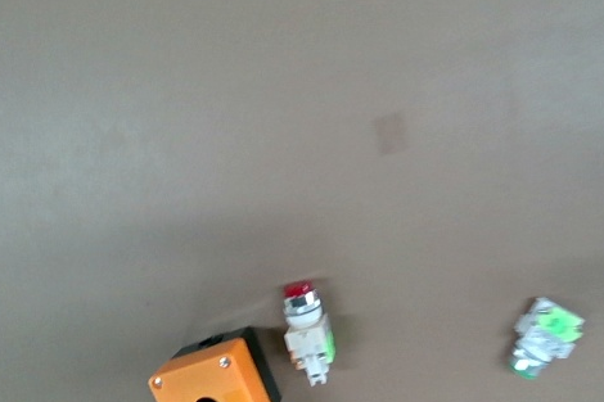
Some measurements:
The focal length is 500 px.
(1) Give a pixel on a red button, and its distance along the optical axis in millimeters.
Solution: (306, 332), 400 mm
